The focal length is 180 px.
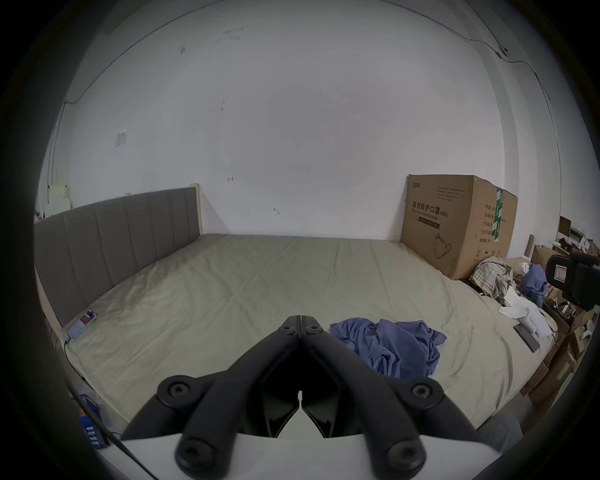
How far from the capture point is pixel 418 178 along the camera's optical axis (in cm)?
94.4

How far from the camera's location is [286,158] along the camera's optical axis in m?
1.07

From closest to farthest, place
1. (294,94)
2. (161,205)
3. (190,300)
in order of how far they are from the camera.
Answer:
(190,300) < (161,205) < (294,94)

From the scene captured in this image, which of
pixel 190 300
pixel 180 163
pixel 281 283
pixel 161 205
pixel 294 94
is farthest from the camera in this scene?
pixel 180 163

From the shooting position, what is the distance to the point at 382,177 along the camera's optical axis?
1.08 metres

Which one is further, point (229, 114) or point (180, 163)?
point (180, 163)

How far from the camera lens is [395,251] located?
3.208 ft

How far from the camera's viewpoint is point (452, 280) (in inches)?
24.62

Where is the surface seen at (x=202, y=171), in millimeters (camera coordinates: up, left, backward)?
(509, 716, -1104)

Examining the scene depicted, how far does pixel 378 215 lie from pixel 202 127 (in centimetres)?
143.8

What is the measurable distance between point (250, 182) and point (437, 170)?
1.39m

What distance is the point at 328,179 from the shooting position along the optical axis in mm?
1104

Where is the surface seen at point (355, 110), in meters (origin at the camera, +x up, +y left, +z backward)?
(0.868, -0.367, -0.936)

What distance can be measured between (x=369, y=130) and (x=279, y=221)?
0.88m

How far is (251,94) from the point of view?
36.36 inches

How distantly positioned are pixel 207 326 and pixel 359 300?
45.6 cm

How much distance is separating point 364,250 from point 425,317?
0.58 metres

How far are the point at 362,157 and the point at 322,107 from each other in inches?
17.12

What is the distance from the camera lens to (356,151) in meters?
1.03

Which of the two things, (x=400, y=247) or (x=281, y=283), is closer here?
(x=281, y=283)

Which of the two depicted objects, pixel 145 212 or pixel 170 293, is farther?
pixel 145 212

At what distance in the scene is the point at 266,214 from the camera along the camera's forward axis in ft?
3.91

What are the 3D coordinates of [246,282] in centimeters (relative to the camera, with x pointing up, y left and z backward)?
(-15.0, 19.6, -61.3)
